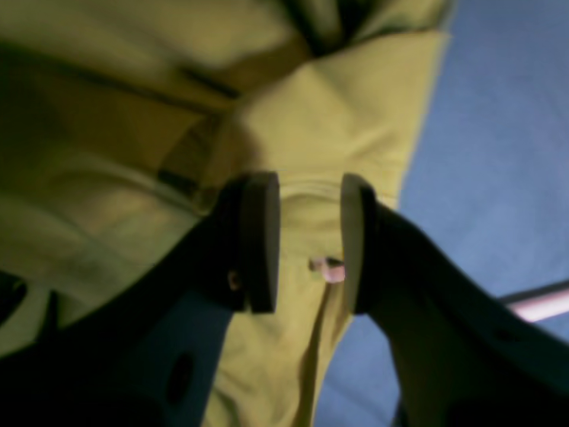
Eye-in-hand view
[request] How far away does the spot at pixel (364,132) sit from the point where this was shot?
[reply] 17 centimeters
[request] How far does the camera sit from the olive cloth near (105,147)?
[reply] 16 centimeters
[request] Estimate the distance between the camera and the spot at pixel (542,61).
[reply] 20 centimeters
